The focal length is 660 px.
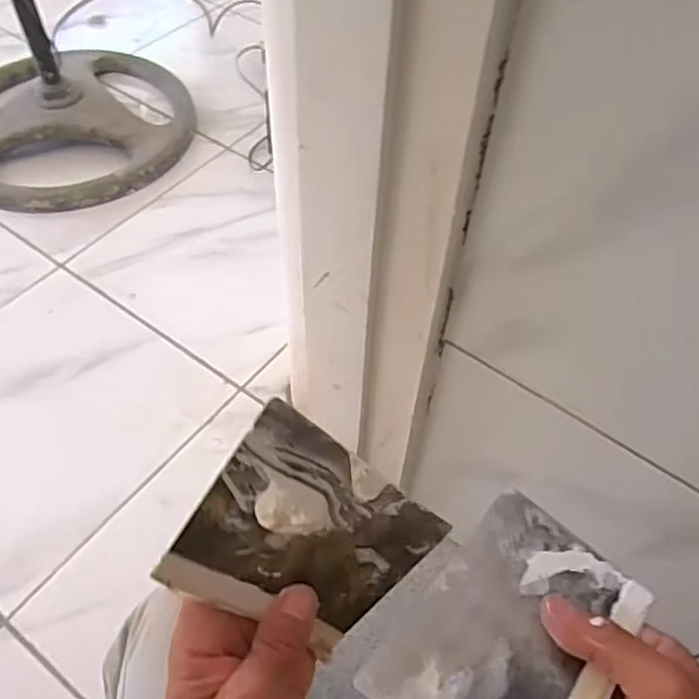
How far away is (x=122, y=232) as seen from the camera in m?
1.167

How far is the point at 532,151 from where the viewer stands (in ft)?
1.370

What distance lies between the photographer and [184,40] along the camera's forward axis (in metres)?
1.582

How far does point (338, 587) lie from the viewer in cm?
34.4

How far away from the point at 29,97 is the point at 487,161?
1106 millimetres

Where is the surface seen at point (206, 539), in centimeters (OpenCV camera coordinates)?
(-6.4, 8.5, 29.4)

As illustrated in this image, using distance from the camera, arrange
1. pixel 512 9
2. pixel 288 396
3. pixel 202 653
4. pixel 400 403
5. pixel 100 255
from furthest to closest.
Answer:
pixel 100 255 → pixel 288 396 → pixel 400 403 → pixel 512 9 → pixel 202 653

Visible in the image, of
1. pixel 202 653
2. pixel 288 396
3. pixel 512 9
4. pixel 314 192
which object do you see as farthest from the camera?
pixel 288 396

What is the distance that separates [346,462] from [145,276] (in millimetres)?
877

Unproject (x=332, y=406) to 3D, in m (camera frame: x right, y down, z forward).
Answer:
(-0.018, 0.062, 0.714)

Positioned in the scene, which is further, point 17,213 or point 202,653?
point 17,213

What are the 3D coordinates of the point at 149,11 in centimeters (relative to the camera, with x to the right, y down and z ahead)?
(-48.0, -81.2, 158.2)

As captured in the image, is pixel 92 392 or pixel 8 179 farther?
pixel 8 179

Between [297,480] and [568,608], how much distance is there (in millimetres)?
143

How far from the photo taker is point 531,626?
0.321 metres

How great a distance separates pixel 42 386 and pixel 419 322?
652 millimetres

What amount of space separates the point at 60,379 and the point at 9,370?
0.258 ft

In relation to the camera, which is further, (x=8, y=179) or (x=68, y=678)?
(x=8, y=179)

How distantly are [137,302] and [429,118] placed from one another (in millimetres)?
758

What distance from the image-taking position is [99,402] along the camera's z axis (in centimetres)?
93.7

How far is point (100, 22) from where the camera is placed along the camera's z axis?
1.558 m

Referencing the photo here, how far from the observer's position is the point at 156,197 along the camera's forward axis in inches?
47.70

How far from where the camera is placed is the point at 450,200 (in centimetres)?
44.1
